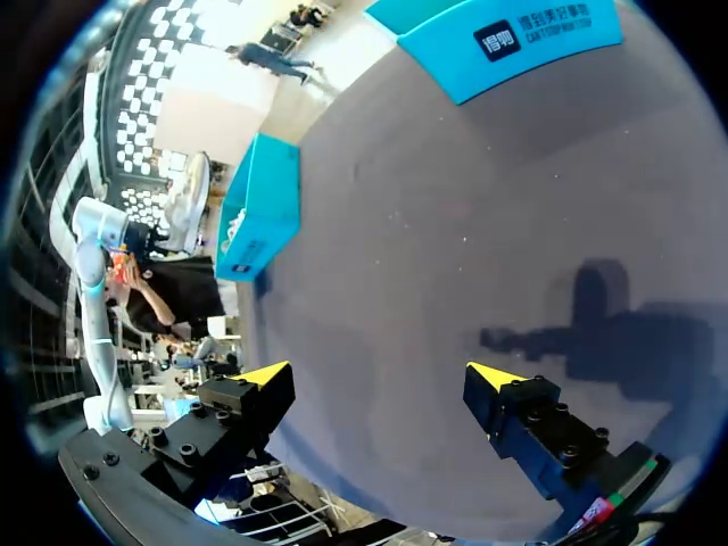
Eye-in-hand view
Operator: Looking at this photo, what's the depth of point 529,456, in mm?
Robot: 44 millimeters
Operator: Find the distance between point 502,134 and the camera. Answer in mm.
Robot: 227 millimeters
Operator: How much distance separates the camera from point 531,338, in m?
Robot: 0.201 meters
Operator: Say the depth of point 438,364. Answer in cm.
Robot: 27.0 centimeters
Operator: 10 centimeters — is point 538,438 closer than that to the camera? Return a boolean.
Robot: true
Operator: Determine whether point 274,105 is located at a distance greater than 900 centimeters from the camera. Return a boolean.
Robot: false
